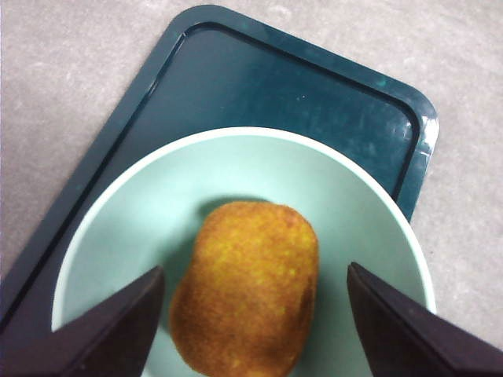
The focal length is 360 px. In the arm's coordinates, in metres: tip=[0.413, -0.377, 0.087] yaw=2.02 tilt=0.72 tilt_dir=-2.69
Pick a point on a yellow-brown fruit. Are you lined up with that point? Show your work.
Yellow-brown fruit: pixel (245, 287)
Spot straight below the gripper: (260, 276)
Offset right in the image ≈ -0.005 m
Offset up in the image ≈ -0.003 m
Image right, in the arm's axes = (cos(yaw), sin(yaw)) = (cos(2.02), sin(2.02)) = (-0.434, 0.901)
Image up, in the arm's axes = (-sin(yaw), cos(yaw)) = (-0.901, -0.434)
Move = offset right × image right + offset up × image up = -0.005 × (-0.434, 0.901) + (-0.003) × (-0.901, -0.434) = (0.005, -0.003) m
Goal = tip + move = (0.413, -0.377) + (0.005, -0.003) = (0.418, -0.380) m
Distance to move = √(0.005² + (-0.003)²) = 0.006 m
Lined up (within 0.02 m)? 0.006 < 0.02, so yes
